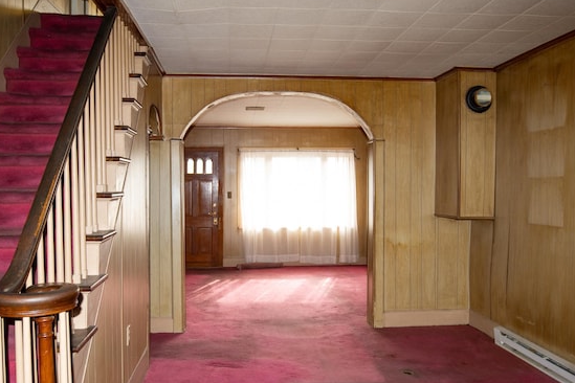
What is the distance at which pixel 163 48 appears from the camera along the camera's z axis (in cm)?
403

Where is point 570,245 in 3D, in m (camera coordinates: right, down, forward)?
(2.16, 0.41, 3.80)

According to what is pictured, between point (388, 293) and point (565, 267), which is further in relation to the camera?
point (388, 293)

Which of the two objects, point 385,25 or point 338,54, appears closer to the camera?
point 385,25

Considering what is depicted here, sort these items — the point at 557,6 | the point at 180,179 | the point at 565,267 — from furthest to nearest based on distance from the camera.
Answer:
the point at 180,179
the point at 565,267
the point at 557,6

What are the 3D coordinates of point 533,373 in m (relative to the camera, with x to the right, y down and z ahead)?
(1.96, 1.45, 3.95)

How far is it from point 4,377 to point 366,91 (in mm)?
4373

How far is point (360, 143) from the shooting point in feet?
30.8

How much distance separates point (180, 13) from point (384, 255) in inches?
128

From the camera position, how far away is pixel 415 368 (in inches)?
159

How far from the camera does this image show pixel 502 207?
187 inches

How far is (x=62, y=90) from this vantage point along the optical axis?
3688mm

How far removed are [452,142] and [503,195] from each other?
2.27ft

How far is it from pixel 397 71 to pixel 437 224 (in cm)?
167

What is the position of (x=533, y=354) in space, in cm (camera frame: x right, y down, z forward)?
(203, 134, 409)

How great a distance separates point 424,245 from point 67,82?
380 centimetres

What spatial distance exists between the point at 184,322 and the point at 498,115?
381cm

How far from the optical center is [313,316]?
5.68 m

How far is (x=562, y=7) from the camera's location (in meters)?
3.22

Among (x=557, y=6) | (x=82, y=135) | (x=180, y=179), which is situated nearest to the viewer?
(x=82, y=135)

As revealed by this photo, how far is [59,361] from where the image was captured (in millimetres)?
1891

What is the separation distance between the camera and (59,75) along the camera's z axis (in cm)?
377

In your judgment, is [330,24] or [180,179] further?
[180,179]
